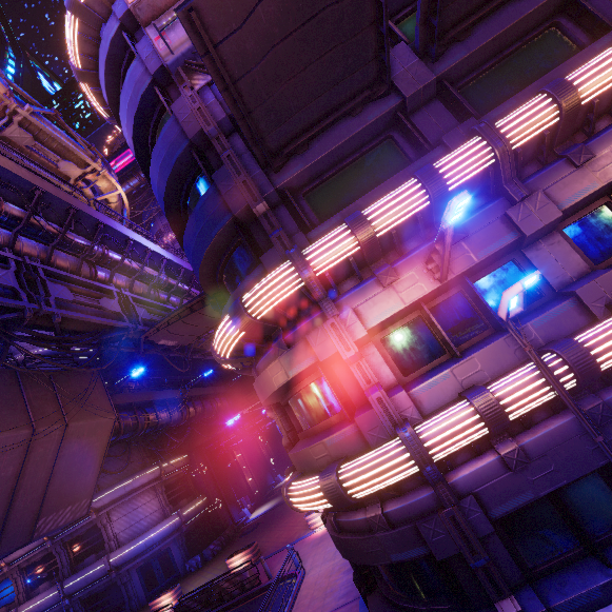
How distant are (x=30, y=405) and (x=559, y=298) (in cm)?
1817

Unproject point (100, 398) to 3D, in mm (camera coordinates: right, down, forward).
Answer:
(-10408, 4723, 16614)

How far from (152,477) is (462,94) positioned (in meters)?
34.1

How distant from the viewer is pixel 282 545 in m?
20.9

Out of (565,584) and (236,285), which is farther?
(236,285)

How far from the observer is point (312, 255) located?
7948mm

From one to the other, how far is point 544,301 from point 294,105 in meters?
7.62

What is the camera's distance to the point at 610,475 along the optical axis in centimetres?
703

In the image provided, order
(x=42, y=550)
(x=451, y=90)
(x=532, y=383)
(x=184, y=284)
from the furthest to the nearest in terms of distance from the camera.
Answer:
(x=42, y=550)
(x=184, y=284)
(x=451, y=90)
(x=532, y=383)

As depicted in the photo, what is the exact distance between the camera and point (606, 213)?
27.2ft

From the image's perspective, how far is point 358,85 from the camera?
905 cm

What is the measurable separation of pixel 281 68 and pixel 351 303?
216 inches

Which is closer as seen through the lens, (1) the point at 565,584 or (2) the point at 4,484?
(1) the point at 565,584

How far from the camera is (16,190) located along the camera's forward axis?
1255cm

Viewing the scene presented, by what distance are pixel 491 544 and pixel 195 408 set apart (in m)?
24.5

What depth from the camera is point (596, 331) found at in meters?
6.54

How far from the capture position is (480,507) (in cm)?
699

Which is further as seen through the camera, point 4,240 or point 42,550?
point 42,550

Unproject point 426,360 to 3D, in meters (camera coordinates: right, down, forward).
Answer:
(2.99, 1.39, 8.45)

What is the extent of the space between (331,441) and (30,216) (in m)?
14.0

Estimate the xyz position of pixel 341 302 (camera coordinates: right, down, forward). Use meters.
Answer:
(0.89, -0.06, 8.45)

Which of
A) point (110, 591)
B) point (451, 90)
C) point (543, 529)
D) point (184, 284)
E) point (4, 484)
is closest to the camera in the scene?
point (543, 529)

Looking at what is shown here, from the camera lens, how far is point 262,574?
17996mm
